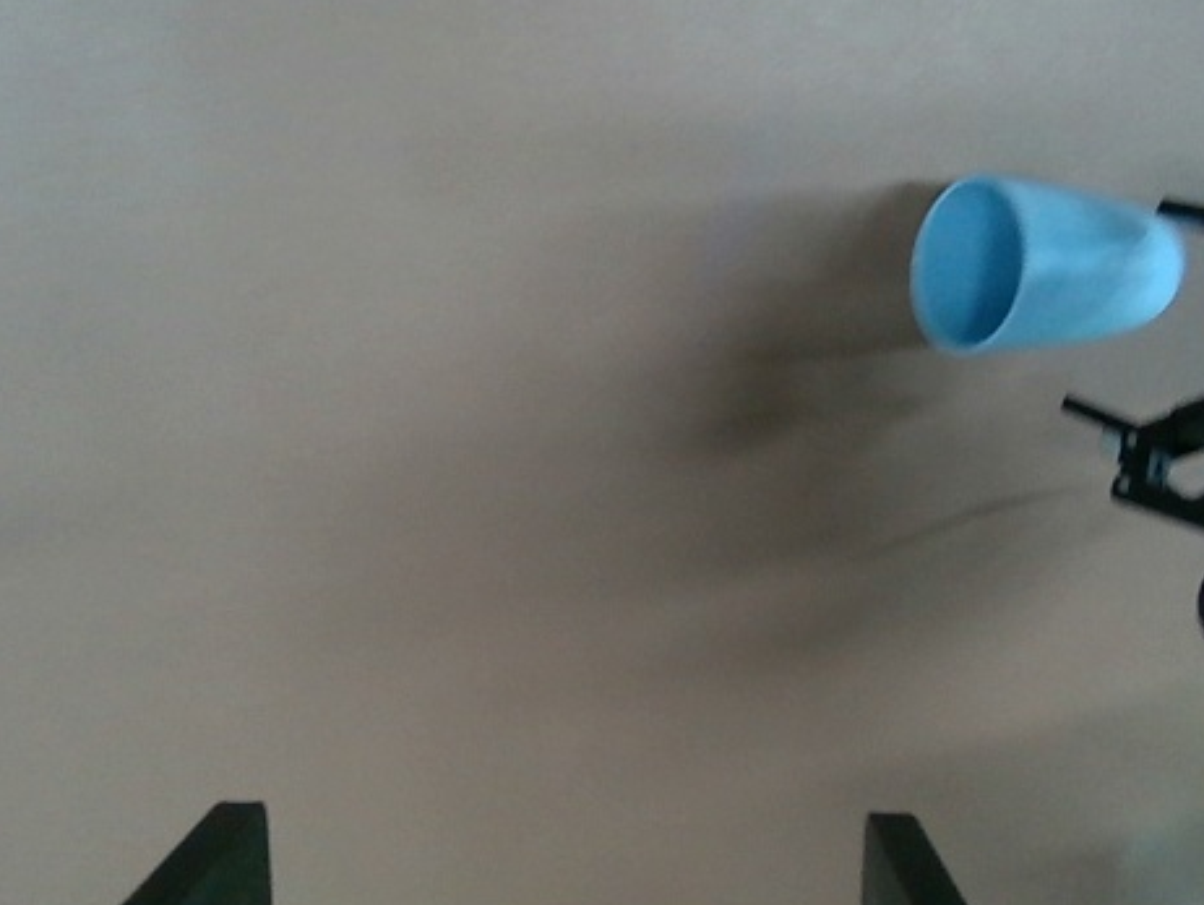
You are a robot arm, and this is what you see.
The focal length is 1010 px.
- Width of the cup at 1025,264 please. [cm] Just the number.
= 6.7
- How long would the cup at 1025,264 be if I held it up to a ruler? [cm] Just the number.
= 12.7
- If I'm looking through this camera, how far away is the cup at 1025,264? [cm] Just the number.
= 41.0
